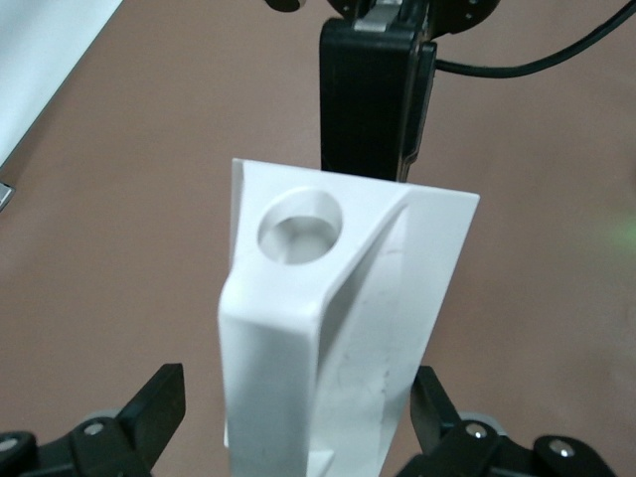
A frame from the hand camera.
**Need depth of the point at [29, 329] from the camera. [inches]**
about 21.0 in

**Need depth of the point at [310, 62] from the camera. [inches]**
about 25.7 in

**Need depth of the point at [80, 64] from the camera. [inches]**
about 24.5 in

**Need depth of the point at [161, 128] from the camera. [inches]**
about 24.0 in

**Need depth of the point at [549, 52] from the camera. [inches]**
about 27.1 in

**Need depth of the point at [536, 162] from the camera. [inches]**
about 25.2 in

